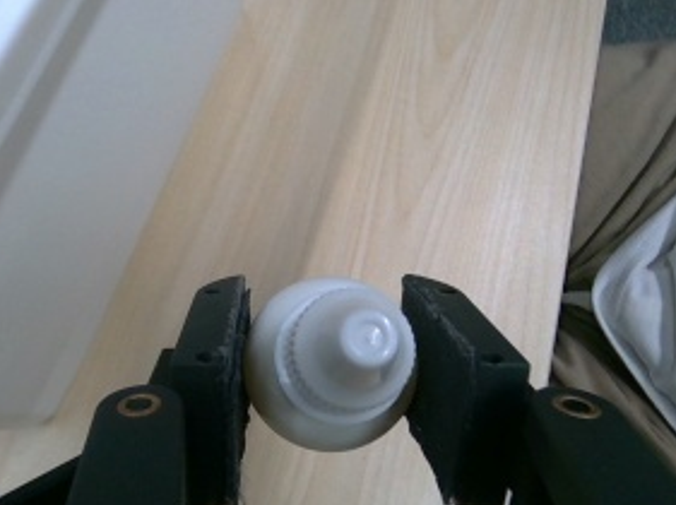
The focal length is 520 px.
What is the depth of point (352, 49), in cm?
24.4
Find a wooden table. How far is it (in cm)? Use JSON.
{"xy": [395, 150], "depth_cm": 23.0}
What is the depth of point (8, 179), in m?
0.112
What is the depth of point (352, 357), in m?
0.079
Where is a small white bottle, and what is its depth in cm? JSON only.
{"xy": [330, 361], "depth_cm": 8.1}
